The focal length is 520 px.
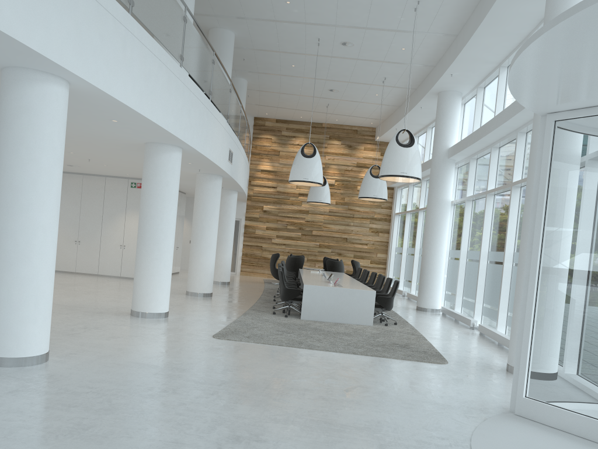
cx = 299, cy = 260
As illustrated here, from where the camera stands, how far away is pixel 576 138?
5.09 meters

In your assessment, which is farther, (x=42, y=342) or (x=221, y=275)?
(x=221, y=275)

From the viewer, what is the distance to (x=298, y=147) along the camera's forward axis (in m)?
21.8

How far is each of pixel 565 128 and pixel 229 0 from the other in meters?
8.61

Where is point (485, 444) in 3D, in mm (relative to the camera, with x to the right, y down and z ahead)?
(1597, 1575, 4434)

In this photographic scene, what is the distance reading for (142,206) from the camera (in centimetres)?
921

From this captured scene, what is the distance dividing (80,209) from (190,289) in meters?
5.36

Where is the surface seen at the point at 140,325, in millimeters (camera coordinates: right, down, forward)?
(-2591, 1060, 8463)

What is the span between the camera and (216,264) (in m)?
16.8

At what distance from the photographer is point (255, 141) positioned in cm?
2184

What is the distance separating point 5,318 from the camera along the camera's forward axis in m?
5.39

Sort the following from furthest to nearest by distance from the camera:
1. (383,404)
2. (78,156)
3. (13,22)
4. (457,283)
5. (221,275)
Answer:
(221,275) > (457,283) > (78,156) > (383,404) > (13,22)

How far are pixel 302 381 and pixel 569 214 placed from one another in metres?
3.31

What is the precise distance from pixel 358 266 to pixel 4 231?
47.5 feet

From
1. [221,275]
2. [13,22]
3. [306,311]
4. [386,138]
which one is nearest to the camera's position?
[13,22]

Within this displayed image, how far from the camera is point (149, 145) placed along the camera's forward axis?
30.0ft

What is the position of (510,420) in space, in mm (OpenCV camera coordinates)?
(2124, 1600, 5195)

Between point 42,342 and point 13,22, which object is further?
point 42,342

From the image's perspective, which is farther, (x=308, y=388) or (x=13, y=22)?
(x=308, y=388)

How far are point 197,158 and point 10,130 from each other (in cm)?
538

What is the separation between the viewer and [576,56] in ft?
12.5

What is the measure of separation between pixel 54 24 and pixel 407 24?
879 centimetres

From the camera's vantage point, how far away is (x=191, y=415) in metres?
4.49
